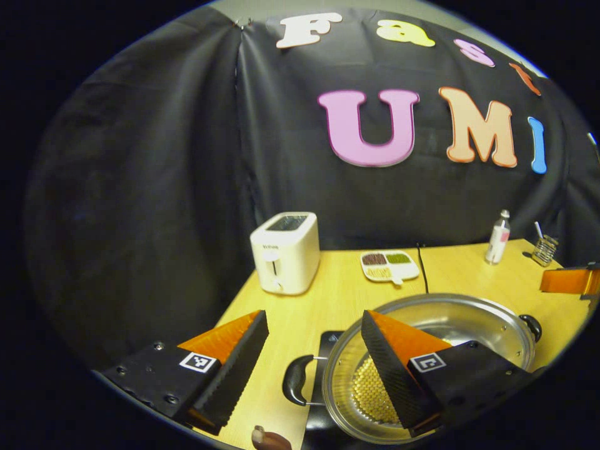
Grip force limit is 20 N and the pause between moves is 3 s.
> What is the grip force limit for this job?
20 N.
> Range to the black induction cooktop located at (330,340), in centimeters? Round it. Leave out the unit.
25
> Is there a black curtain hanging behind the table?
Yes, a black curtain hangs behind the table.
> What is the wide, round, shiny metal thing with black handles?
A shallow metal pot.
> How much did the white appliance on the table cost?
I can't tell its price from the photo.
